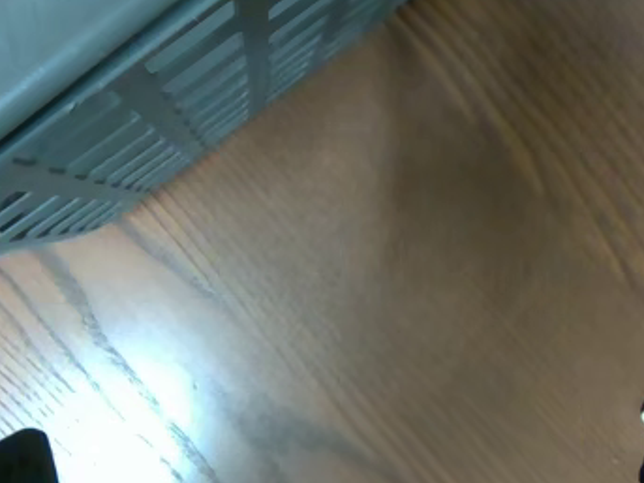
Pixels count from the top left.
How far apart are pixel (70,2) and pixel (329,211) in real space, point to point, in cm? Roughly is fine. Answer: 28
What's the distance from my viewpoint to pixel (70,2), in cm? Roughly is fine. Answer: 8
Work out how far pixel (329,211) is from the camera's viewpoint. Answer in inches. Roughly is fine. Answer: 14
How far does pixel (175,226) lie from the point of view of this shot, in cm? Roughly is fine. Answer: 35
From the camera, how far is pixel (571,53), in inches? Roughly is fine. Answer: 15
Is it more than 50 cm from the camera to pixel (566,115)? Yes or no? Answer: No
